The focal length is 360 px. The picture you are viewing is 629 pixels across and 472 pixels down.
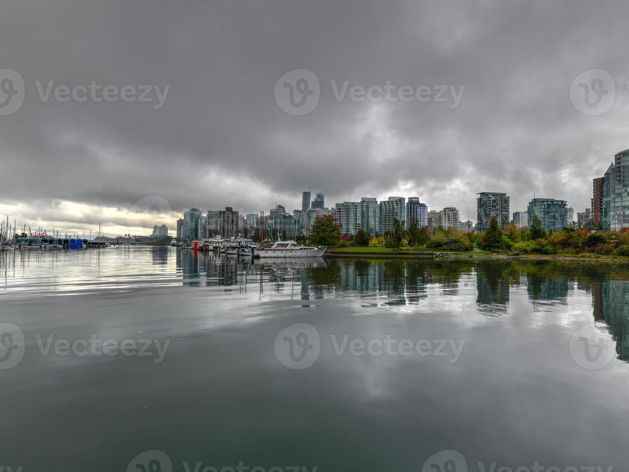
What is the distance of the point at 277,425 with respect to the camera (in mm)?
5623

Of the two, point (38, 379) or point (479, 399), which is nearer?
point (479, 399)

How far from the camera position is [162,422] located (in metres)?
5.77

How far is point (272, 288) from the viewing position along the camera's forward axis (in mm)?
22494

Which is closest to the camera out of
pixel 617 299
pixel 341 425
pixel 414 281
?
pixel 341 425

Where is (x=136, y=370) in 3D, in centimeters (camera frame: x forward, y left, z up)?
(798, 381, -293)

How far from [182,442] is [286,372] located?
2.97 metres

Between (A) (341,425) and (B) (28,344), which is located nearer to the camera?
(A) (341,425)

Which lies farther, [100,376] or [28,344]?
[28,344]

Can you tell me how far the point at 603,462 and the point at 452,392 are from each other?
243 cm

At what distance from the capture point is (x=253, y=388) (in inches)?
277

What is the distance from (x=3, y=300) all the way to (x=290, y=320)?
13.5m

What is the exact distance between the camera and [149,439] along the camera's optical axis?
17.5 ft

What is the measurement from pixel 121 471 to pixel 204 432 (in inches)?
43.4

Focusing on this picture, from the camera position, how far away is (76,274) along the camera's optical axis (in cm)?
3059

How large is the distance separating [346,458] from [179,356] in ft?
18.0

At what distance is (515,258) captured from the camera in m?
60.2

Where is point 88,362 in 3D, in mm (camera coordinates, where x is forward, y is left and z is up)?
(8519, 5142, -2911)

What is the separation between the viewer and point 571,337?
33.2 ft

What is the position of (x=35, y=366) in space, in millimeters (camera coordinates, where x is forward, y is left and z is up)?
(8256, 6100, -2895)

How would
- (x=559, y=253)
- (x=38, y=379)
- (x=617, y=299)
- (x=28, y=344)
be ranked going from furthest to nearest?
(x=559, y=253) → (x=617, y=299) → (x=28, y=344) → (x=38, y=379)

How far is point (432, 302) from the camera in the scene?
16.4 metres

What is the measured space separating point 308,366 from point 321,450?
3327 millimetres
